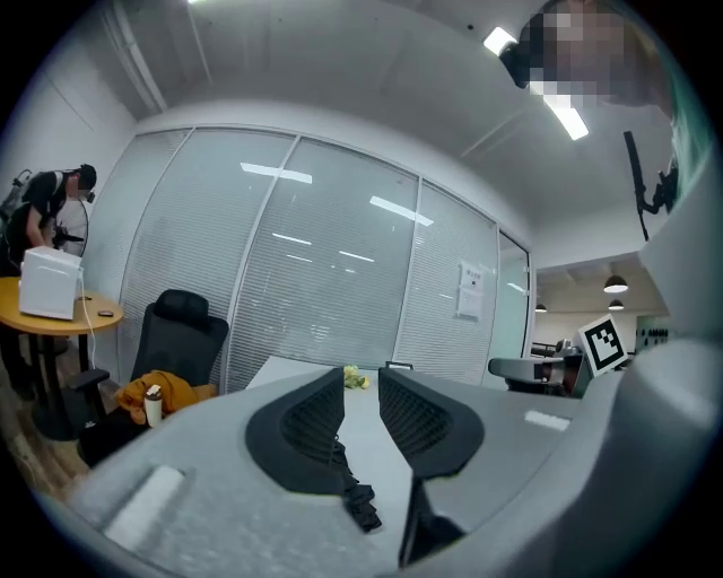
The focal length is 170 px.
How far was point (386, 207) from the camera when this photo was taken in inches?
49.60

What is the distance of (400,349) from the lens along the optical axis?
3.890 ft

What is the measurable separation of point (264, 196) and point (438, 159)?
1787 millimetres

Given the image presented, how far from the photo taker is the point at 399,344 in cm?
118.6

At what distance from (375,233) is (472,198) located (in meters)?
1.382

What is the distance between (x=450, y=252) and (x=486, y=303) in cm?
67.4

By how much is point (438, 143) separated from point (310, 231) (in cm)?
190.1

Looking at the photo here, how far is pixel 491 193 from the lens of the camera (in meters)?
1.760

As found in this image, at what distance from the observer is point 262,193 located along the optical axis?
100.4 centimetres

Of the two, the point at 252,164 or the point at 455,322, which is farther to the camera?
the point at 455,322

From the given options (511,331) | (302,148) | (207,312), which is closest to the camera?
(207,312)

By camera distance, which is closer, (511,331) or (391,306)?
(391,306)

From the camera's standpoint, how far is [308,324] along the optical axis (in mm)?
1033

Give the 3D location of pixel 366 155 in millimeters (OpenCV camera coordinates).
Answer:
(48, -1137, 1254)

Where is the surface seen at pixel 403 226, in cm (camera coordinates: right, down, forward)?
(33.9, -48.2, 128.5)

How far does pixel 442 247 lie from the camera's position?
54.32 inches

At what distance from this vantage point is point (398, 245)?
1254 millimetres
